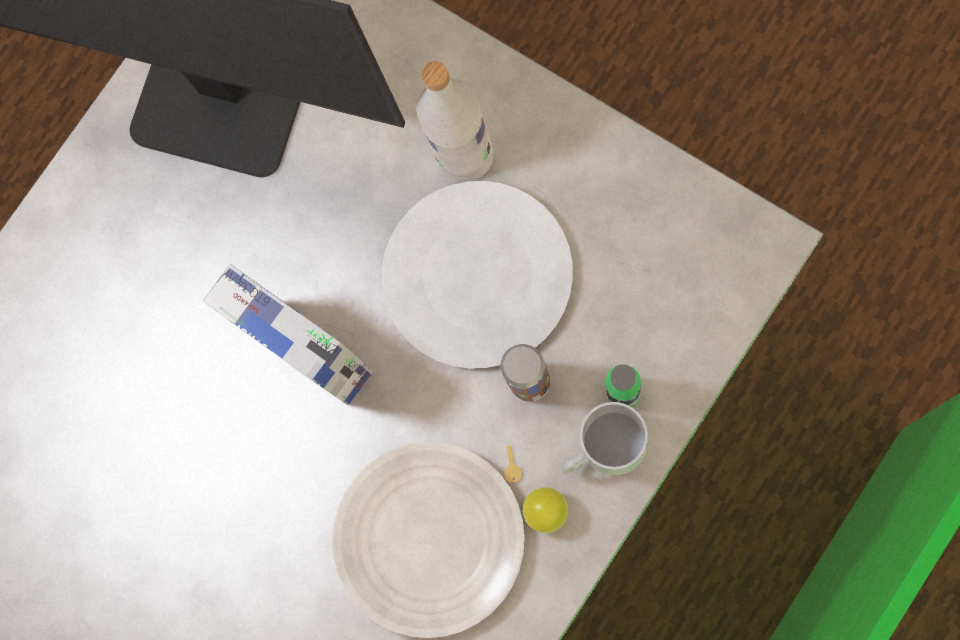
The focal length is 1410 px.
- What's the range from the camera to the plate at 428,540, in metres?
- 1.80 metres.
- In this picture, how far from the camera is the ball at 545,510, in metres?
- 1.74 metres.
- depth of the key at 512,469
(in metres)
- 1.81 metres.
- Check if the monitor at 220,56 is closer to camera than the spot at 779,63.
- Yes.
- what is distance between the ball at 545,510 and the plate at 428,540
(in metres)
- 0.16 metres.
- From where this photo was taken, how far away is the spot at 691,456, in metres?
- 2.65 metres.
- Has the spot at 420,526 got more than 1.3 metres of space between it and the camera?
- Yes.
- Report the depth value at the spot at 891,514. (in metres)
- 2.05 metres.
